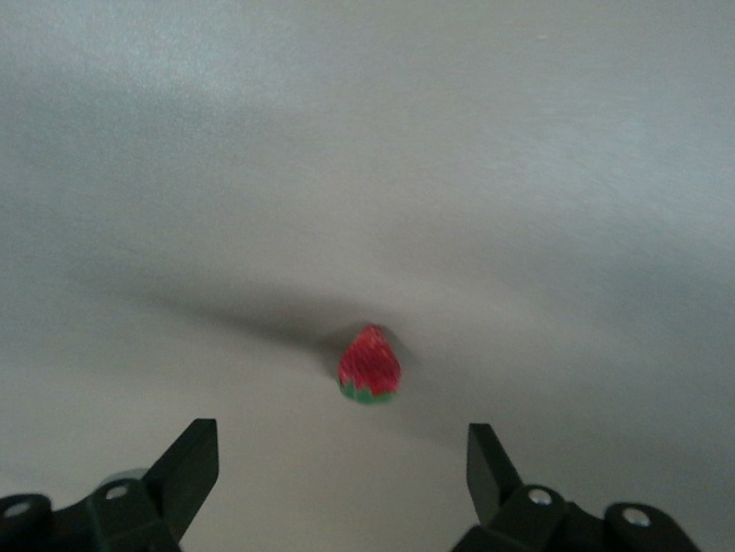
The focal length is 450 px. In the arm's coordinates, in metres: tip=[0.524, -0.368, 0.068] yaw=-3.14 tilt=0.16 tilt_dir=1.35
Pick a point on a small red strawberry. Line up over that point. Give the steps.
Small red strawberry: pixel (369, 365)
Going straight down, the gripper lands at: (353, 384)
Offset right in the image: about 0.008 m
Offset up in the image: about 0.010 m
Image right, in the arm's axes = (cos(yaw), sin(yaw)) = (cos(-3.14), sin(-3.14)) = (-1.000, -0.002)
Image up, in the arm's axes = (-sin(yaw), cos(yaw)) = (0.002, -1.000)
Move = offset right * image right + offset up * image up = 0.008 * (-1.000, -0.002) + 0.010 * (0.002, -1.000) = (-0.008, -0.010) m
Goal = tip + move = (0.524, -0.368) + (-0.008, -0.010) = (0.516, -0.378) m
Distance to move = sqrt((-0.008)^2 + (-0.010)^2) = 0.013 m
Already lined up (within 0.02 m)? 0.013 < 0.02, so yes
